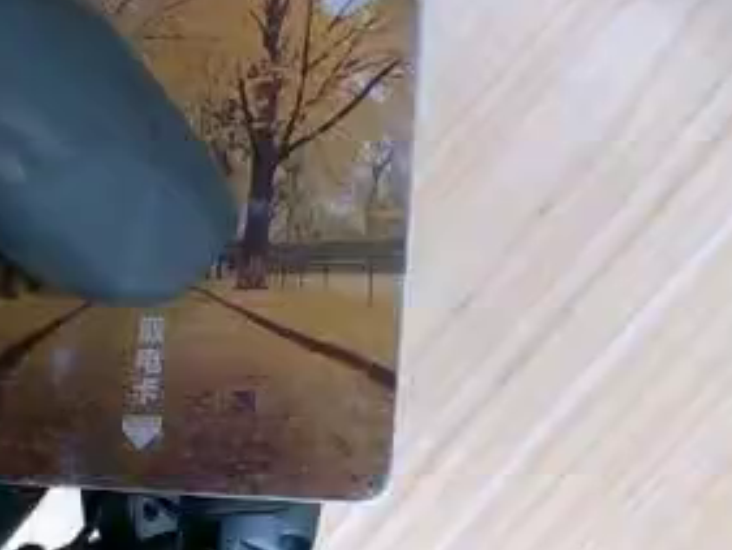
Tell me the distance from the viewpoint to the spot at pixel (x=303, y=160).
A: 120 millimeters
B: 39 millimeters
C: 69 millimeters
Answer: A
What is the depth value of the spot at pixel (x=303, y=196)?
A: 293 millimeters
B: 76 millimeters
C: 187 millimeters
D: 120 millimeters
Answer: D
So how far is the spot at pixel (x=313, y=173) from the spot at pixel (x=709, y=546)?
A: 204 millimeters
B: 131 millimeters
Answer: A
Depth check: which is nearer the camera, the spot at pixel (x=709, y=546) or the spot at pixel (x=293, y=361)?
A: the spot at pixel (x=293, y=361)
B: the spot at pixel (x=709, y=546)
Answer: A
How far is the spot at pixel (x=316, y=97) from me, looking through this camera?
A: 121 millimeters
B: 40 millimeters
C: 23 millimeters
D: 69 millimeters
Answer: A
